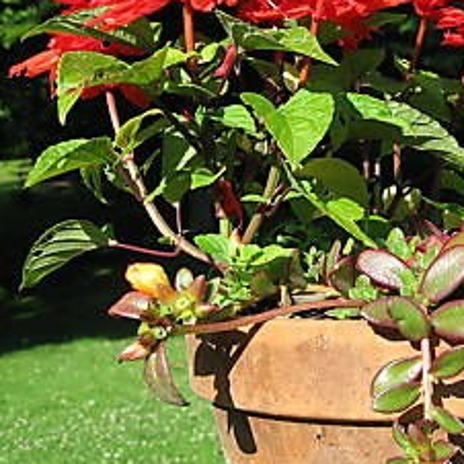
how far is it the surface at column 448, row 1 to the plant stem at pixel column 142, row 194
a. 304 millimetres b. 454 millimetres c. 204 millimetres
c
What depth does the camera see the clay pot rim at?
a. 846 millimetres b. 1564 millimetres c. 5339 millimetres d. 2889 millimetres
a
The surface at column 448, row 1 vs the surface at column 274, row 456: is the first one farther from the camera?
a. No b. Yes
b
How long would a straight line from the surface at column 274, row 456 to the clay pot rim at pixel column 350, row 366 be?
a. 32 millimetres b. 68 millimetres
b
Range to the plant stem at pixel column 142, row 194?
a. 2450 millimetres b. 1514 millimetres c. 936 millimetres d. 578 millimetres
c
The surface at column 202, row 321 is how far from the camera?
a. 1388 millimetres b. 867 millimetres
b
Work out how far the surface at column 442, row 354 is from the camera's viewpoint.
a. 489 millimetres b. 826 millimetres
b
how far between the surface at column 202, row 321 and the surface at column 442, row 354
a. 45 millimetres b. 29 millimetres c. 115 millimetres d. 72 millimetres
c
